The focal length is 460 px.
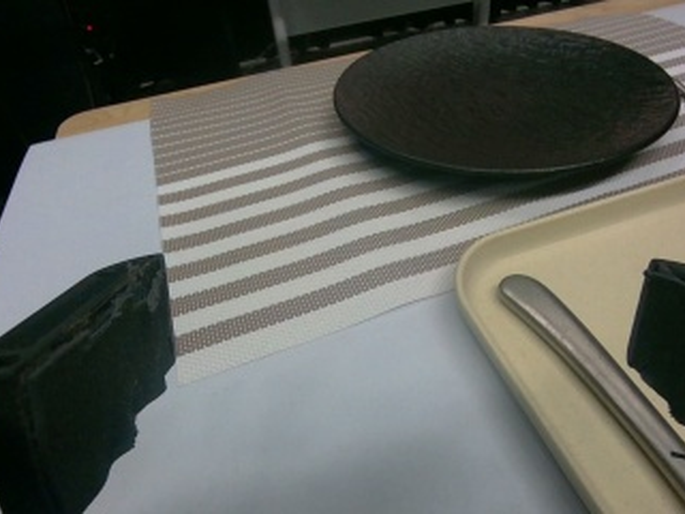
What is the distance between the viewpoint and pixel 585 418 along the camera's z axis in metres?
0.151

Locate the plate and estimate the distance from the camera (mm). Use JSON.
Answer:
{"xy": [508, 95], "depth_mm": 312}

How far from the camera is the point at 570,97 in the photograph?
0.298 meters

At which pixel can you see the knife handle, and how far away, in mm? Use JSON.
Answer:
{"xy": [589, 363], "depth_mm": 163}

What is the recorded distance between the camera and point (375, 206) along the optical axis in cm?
25.0

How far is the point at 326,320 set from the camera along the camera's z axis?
7.80 inches

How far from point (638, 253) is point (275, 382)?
16.7cm

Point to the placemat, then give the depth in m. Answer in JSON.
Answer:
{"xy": [268, 215], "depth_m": 0.255}

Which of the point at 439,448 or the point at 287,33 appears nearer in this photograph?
the point at 439,448

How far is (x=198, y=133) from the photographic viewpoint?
332mm

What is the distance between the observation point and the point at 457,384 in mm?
171

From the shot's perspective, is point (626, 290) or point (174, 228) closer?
point (626, 290)

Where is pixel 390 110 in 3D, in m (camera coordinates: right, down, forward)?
(0.032, -0.096, 0.304)

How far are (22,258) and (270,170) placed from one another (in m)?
0.143

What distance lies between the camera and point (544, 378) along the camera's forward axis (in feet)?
0.534

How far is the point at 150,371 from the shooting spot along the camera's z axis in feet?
0.270

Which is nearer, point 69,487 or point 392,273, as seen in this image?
point 69,487

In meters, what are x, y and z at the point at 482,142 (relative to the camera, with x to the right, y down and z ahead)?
(0.083, -0.067, 0.270)

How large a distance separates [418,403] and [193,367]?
3.54 inches

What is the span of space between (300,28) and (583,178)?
1.567 m
